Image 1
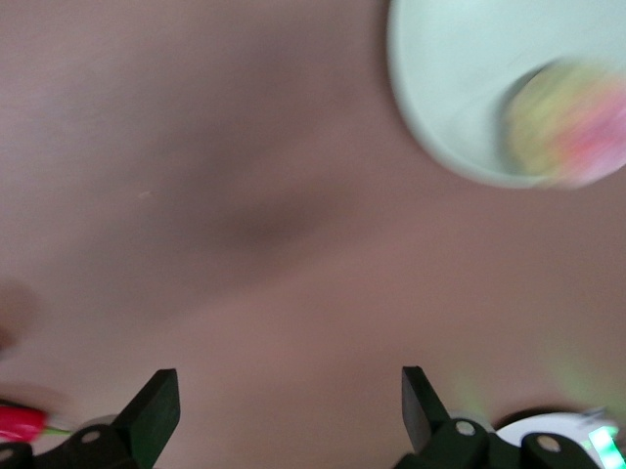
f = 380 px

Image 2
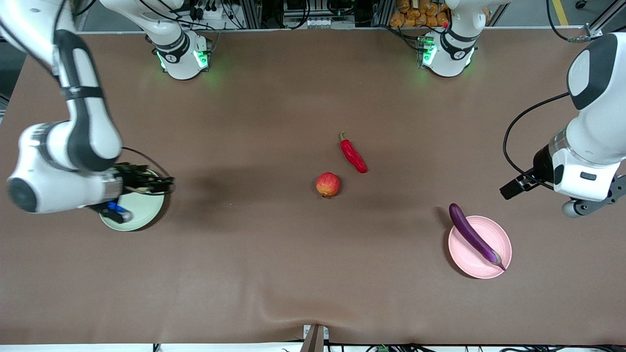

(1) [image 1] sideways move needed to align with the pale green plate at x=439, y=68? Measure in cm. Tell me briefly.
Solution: It comes to 9.5 centimeters to the right.
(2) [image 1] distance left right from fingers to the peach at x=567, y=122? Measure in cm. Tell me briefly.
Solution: Should be 18.0 centimeters to the right.
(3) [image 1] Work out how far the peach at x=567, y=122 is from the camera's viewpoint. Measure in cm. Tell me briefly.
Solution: Around 25.0 centimeters.
